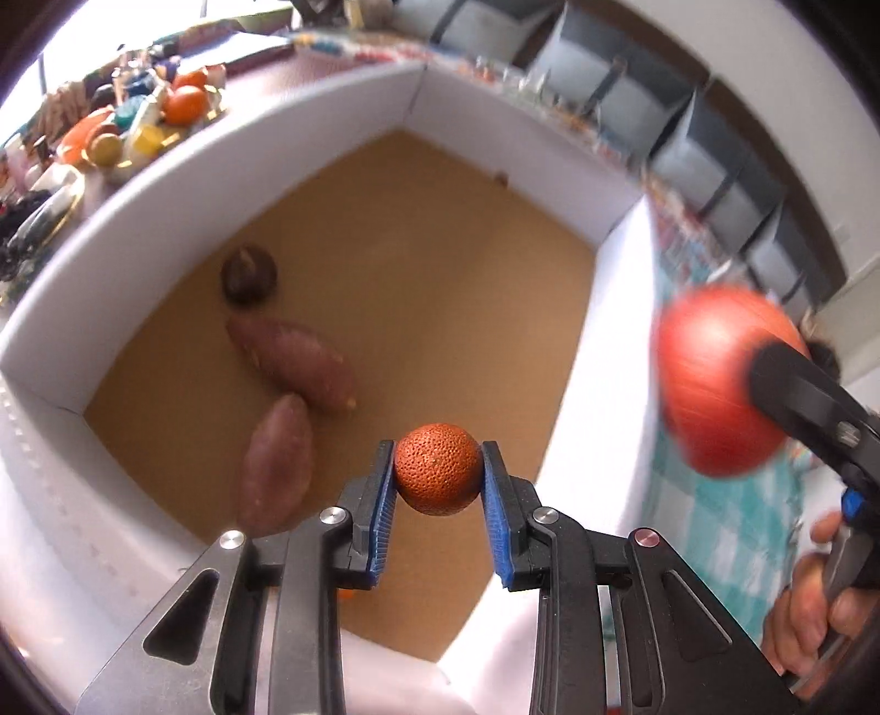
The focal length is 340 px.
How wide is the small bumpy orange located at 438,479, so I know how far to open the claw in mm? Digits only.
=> 28
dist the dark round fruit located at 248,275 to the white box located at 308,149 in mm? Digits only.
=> 135
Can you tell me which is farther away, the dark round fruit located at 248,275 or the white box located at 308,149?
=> white box
